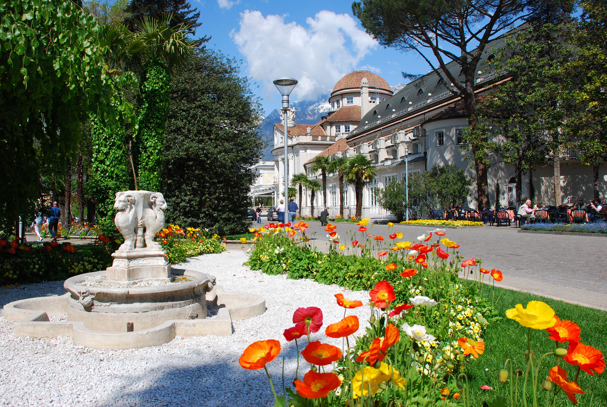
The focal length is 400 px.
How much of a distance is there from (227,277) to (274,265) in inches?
40.7

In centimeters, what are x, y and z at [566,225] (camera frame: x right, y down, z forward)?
(1108, 91, 1683)

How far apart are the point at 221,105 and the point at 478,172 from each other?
51.7 feet

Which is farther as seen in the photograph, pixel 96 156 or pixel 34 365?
pixel 96 156

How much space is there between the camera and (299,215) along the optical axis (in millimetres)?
47594

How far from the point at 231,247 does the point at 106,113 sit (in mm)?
8188

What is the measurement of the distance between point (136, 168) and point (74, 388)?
349 inches

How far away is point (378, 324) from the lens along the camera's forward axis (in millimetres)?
2695

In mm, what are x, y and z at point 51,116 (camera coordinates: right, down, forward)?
(-4273, -1470, 6781)

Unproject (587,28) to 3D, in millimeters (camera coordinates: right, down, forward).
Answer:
(13553, -8327, 19062)

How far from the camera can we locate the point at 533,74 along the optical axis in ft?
72.8

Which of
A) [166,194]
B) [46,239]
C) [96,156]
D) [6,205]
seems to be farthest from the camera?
[46,239]

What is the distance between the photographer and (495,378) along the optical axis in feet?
9.97

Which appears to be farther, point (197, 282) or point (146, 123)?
point (146, 123)

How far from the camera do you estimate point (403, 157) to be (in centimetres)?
3450

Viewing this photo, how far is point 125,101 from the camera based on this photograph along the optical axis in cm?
661

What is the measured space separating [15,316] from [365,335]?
4503 millimetres

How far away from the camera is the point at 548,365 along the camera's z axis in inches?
128

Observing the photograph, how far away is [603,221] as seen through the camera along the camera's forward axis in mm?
17453

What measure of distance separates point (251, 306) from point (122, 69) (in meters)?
10.0

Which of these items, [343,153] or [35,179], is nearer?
[35,179]

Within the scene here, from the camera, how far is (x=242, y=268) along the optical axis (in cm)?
941

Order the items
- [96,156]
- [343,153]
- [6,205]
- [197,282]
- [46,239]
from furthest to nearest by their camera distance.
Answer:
[343,153] > [46,239] > [96,156] > [6,205] > [197,282]
